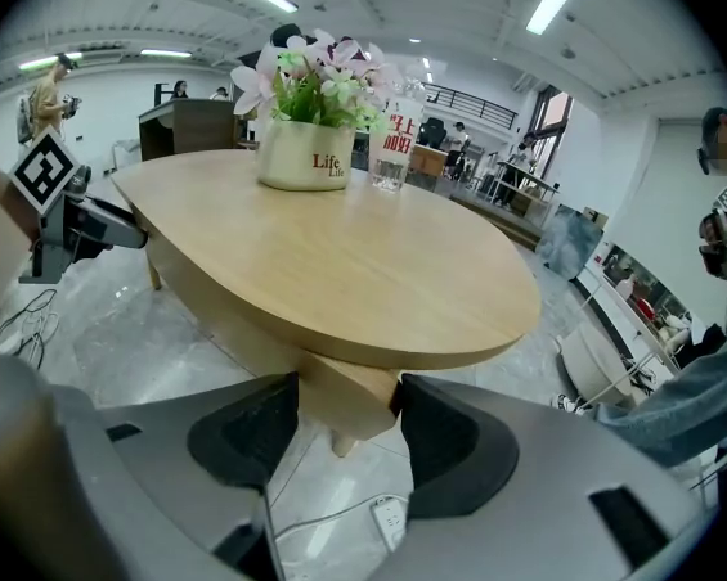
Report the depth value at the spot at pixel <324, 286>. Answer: 9 centimeters
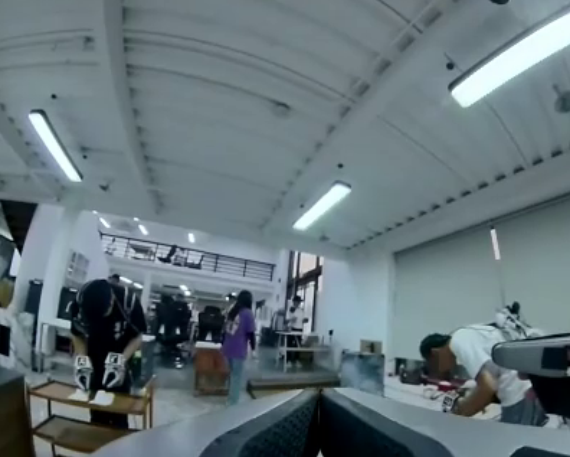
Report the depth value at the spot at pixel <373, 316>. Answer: 324 centimeters
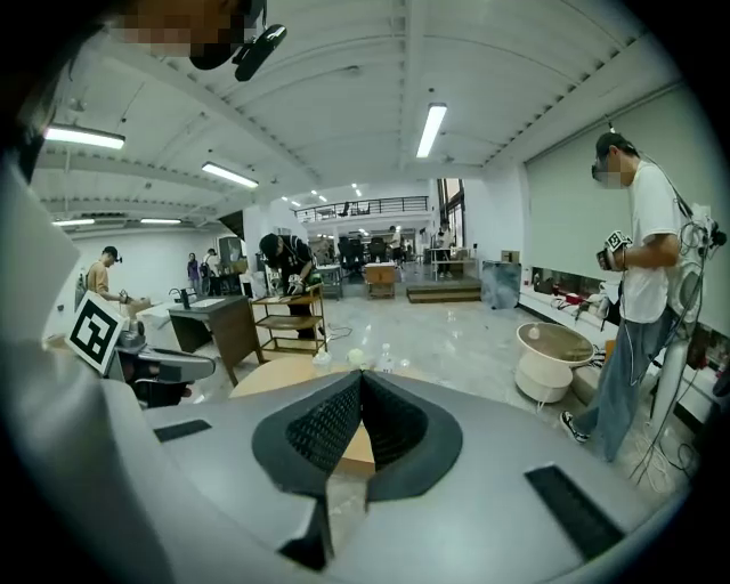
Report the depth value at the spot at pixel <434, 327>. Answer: 215 centimeters
